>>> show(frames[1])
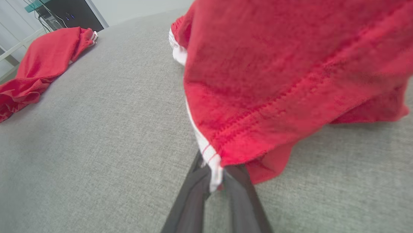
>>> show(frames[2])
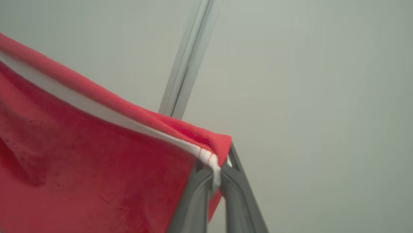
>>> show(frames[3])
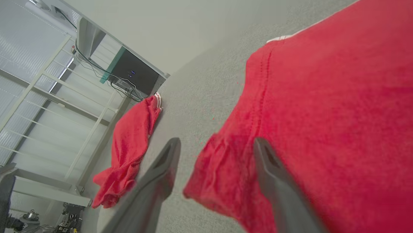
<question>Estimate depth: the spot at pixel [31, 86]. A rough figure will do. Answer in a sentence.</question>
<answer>In camera coordinates, the spot at pixel [31, 86] has a depth of 219 cm.</answer>
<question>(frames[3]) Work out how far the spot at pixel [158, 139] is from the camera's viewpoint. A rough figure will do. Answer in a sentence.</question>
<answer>The spot at pixel [158, 139] lies at roughly 33 cm from the camera.</answer>
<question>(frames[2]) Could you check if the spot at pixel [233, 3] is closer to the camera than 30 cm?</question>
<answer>No.</answer>
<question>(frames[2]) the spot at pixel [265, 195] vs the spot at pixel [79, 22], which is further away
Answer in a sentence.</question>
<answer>Of the pair the spot at pixel [265, 195] and the spot at pixel [79, 22], the one farther out is the spot at pixel [79, 22].</answer>
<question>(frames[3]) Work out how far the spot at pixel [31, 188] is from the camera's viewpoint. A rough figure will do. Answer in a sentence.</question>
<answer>Measured from the camera, the spot at pixel [31, 188] is 181 cm away.</answer>
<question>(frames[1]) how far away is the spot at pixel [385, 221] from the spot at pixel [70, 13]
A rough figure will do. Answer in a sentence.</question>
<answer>From the spot at pixel [70, 13] to the spot at pixel [385, 221] it is 230 cm.</answer>
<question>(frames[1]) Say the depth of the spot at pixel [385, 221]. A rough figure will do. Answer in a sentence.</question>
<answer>The camera sees the spot at pixel [385, 221] at a depth of 7 cm.</answer>
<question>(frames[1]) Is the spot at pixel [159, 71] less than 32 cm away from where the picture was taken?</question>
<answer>Yes.</answer>
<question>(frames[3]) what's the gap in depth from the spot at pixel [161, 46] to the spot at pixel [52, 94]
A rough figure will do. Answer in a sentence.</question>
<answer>From the viewpoint, the spot at pixel [52, 94] is farther than the spot at pixel [161, 46] by approximately 138 cm.</answer>
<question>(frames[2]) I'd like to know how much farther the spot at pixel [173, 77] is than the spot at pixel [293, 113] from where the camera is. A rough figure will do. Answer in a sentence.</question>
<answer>Along the depth axis, the spot at pixel [173, 77] lies beyond the spot at pixel [293, 113] by 8 cm.</answer>
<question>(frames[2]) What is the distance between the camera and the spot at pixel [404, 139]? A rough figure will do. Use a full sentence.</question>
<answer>The distance from the camera to the spot at pixel [404, 139] comes out to 35 cm.</answer>
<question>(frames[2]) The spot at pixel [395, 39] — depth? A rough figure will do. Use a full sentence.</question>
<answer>The distance from the camera to the spot at pixel [395, 39] comes out to 35 cm.</answer>
